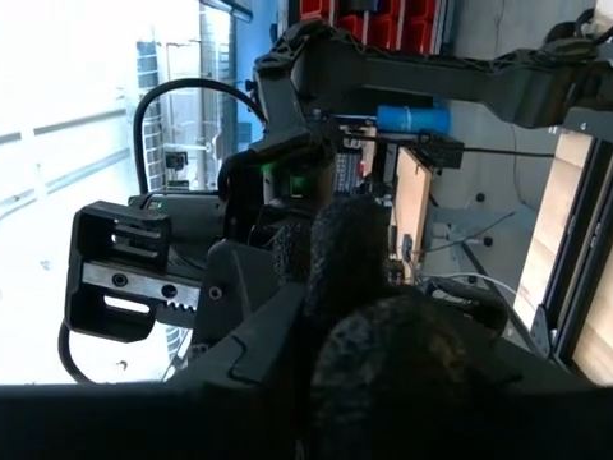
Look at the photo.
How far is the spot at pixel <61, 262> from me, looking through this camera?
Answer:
315.7 cm
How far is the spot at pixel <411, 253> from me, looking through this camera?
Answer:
195.8 cm
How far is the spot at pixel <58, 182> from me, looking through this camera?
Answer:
304.5 cm
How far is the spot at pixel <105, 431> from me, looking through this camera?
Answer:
3.6 cm
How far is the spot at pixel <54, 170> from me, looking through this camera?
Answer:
299.0 cm
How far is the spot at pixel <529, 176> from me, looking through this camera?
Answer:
243.4 cm
